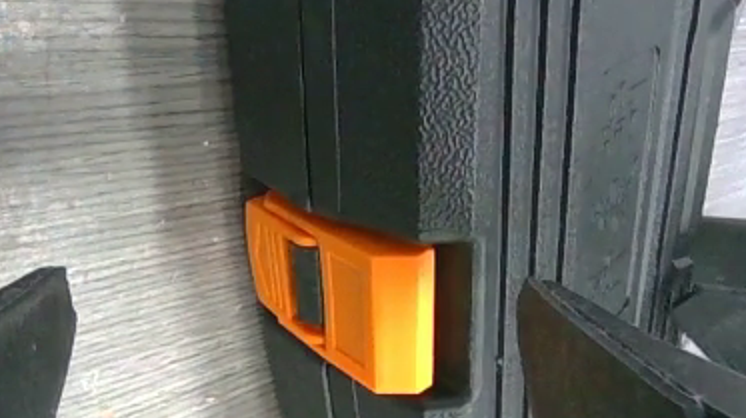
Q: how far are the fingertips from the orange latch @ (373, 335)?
Distance is 28 mm.
